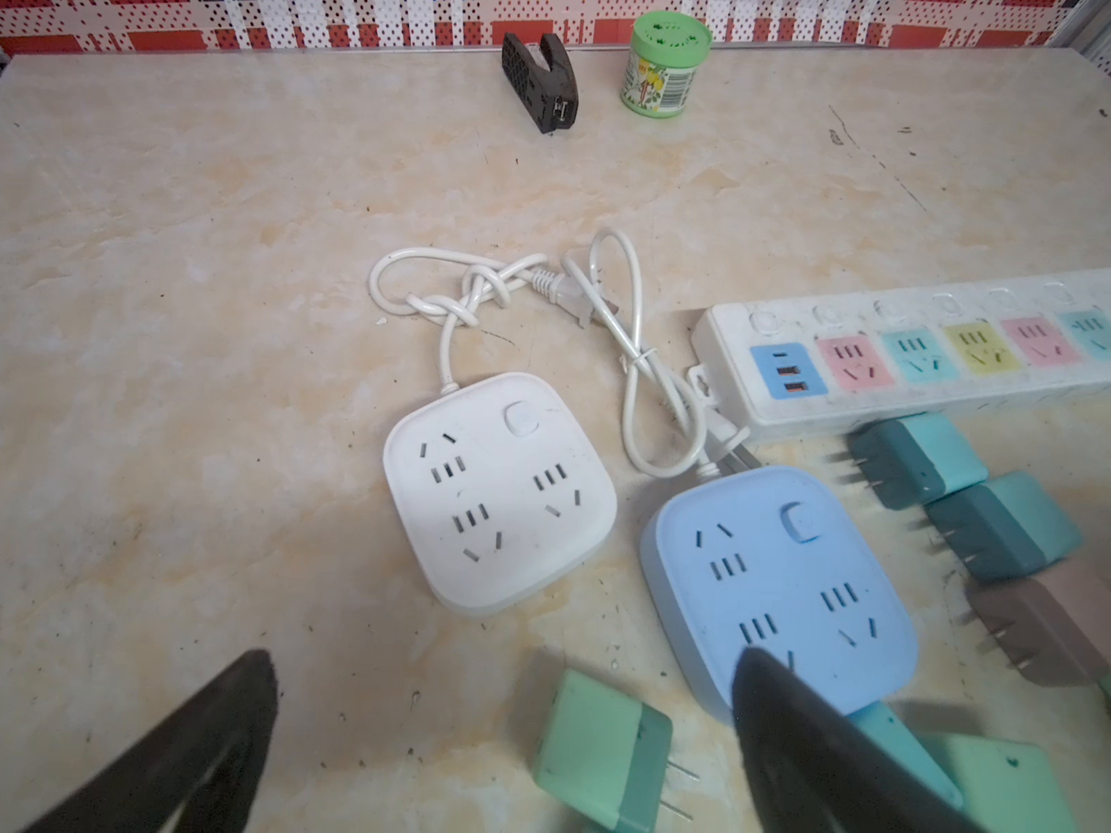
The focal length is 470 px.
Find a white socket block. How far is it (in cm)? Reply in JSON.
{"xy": [497, 497], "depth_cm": 21.9}
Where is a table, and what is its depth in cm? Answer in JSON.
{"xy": [115, 362], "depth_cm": 27.8}
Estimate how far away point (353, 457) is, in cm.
25.8
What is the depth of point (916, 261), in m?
0.356
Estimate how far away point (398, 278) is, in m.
0.321
